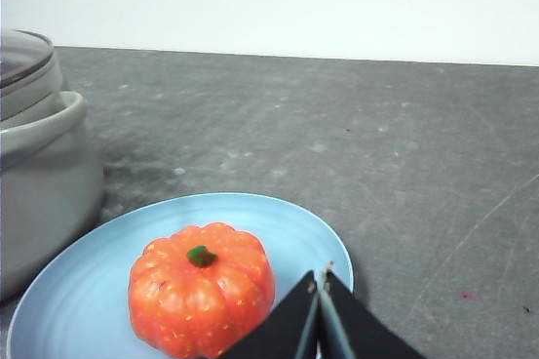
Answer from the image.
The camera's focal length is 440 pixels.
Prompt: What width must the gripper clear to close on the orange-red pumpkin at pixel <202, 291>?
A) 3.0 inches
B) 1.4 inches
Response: A

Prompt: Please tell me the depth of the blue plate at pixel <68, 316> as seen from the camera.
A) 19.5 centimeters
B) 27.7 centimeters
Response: B

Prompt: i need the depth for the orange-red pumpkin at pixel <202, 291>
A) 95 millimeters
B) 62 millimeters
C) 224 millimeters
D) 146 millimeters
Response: C

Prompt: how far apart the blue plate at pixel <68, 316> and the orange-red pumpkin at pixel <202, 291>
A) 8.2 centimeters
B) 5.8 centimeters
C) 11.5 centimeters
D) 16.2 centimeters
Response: C

